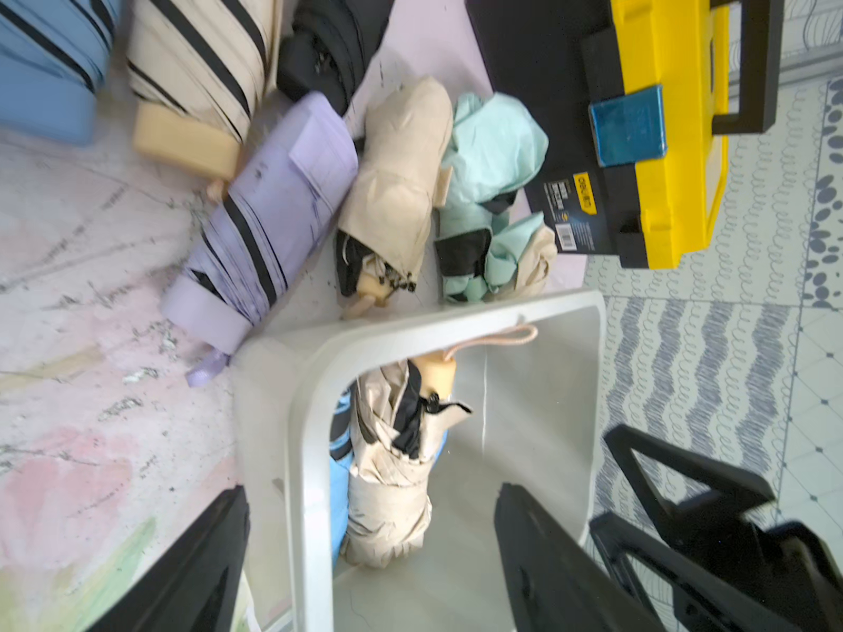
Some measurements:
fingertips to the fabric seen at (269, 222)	16.5 centimetres
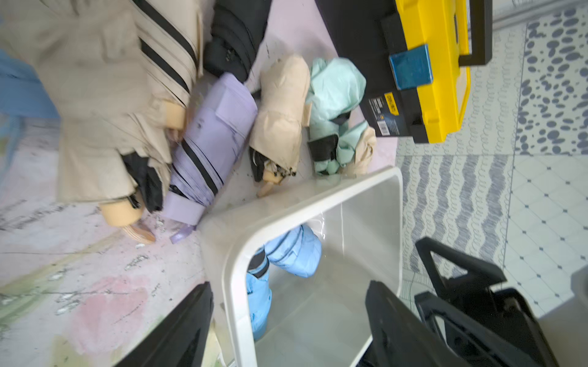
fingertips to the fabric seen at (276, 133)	19.5 centimetres
